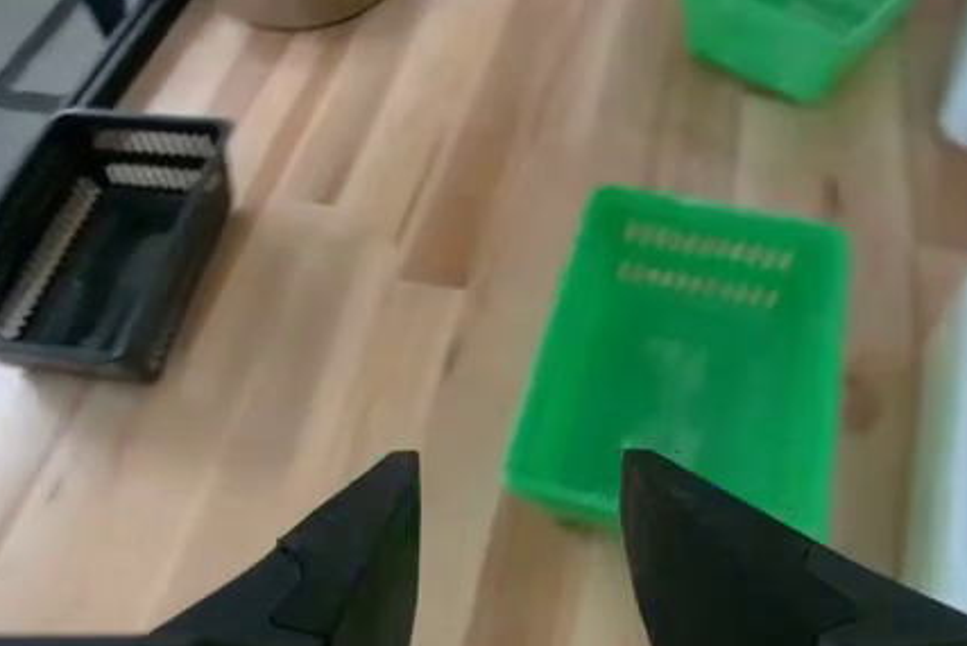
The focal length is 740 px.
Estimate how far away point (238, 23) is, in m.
0.53
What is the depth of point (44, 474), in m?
0.36
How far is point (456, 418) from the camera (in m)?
0.35
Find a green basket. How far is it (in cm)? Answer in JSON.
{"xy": [685, 354], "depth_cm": 35.8}
